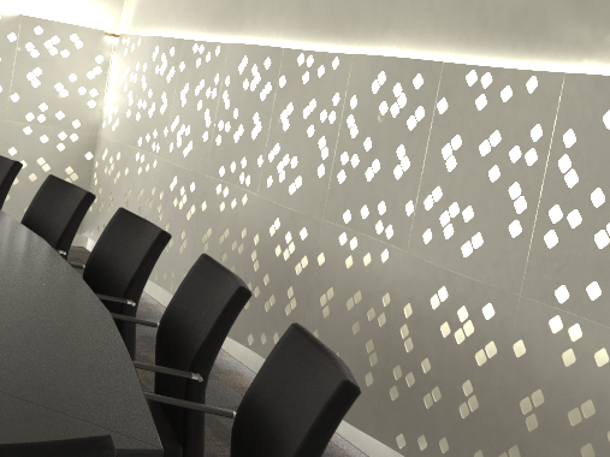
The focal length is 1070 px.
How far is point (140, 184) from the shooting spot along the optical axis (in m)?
5.99

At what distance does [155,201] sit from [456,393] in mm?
2788

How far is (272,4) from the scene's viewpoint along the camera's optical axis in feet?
16.0

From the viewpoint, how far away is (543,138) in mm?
3096

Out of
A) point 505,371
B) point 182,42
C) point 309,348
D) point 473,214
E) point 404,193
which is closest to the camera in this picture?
point 309,348

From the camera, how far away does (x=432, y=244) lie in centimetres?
349

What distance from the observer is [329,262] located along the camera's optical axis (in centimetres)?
408

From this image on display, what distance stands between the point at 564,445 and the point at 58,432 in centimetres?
172

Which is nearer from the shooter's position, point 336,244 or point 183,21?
point 336,244

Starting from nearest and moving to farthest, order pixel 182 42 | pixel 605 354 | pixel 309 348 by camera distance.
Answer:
pixel 309 348, pixel 605 354, pixel 182 42

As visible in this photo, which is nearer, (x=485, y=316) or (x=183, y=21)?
(x=485, y=316)

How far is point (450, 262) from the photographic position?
3.38m

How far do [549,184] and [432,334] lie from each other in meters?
0.67

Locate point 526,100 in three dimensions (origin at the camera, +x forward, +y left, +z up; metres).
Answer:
(3.19, -0.66, 0.38)

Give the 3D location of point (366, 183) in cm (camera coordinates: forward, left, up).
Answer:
(392, -22, 17)

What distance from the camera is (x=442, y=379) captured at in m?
3.40

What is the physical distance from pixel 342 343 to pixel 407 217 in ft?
1.87

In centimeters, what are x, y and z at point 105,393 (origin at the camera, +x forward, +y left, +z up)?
(180, 34, -28)

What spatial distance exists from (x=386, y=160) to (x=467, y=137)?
45 centimetres

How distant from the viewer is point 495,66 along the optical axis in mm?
3353

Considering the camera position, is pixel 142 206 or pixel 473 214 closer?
pixel 473 214

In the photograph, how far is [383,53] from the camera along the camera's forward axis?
4.02m

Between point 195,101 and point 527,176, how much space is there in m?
2.60
